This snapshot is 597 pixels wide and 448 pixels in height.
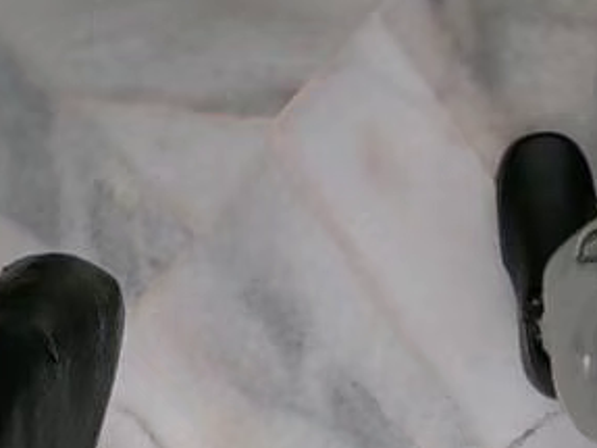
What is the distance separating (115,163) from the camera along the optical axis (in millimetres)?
665

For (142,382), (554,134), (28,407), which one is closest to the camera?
(28,407)

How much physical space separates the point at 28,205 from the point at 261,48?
0.737 ft

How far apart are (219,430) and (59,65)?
312 mm

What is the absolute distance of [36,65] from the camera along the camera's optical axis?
0.67 meters

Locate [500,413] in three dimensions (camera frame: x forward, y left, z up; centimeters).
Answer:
(62.9, -15.3, -14.4)

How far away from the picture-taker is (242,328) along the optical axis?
2.162ft

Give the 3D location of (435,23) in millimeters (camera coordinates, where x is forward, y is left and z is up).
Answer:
(612, -100, 145)

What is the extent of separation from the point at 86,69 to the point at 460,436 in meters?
0.40

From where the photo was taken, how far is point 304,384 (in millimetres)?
654

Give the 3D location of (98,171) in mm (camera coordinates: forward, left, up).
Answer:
(668, 156, 40)

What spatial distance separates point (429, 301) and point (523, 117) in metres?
0.15

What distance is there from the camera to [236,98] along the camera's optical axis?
64.3 cm

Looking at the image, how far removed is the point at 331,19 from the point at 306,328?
0.23 m

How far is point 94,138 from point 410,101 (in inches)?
9.71

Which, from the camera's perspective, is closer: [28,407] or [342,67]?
[28,407]

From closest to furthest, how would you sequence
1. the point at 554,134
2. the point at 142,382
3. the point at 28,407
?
the point at 28,407 < the point at 554,134 < the point at 142,382

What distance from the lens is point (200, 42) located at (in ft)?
2.11

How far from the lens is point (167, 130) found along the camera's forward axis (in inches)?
25.77

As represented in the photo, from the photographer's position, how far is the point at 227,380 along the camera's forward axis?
26.17 inches

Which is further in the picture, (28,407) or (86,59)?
(86,59)

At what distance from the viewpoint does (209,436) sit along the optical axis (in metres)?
0.67
